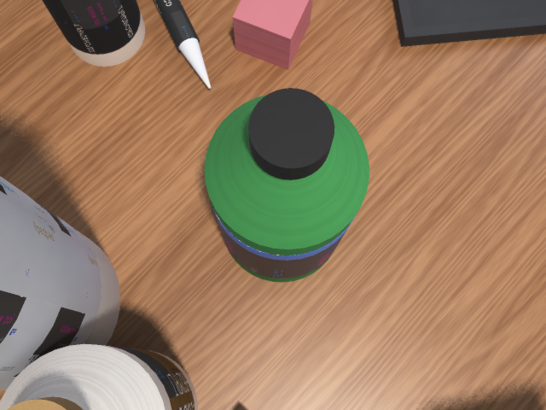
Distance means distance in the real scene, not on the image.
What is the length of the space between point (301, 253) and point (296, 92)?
7.3cm

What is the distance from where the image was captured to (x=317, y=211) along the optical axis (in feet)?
0.744

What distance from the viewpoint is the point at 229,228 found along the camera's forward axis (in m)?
0.244

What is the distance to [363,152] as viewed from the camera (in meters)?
0.243

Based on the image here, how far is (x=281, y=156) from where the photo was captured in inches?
7.86

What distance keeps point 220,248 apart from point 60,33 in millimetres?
173

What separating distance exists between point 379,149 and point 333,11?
98mm

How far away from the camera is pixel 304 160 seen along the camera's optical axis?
19.9 centimetres

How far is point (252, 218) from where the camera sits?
0.229 m

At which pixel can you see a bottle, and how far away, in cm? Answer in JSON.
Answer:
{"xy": [285, 183], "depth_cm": 21.6}

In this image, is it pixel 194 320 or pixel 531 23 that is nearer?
pixel 194 320

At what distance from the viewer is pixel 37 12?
0.375 meters

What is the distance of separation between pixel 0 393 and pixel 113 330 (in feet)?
0.221

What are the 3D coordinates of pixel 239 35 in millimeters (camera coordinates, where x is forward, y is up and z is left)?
(351, 102, 20)

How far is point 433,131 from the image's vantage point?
1.171 ft

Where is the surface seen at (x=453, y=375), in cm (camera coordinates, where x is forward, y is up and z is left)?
(31.9, -9.3, -9.9)

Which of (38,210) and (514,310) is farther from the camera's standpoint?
(514,310)

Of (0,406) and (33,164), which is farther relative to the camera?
(33,164)
